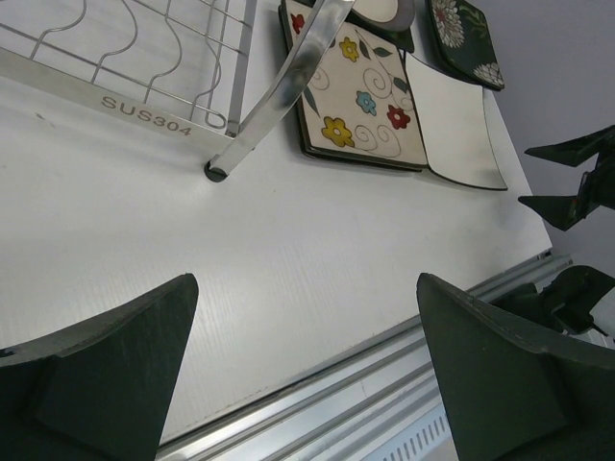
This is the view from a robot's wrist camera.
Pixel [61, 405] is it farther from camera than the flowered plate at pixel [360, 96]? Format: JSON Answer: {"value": false}
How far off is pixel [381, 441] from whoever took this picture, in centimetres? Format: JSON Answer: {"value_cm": 39.9}
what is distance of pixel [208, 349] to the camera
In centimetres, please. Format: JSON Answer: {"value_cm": 32.6}
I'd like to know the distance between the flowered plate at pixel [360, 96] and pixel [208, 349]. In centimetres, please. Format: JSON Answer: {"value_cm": 36.9}
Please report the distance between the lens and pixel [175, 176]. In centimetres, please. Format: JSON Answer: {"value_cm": 34.9}
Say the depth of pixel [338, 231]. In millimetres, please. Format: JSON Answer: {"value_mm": 444}
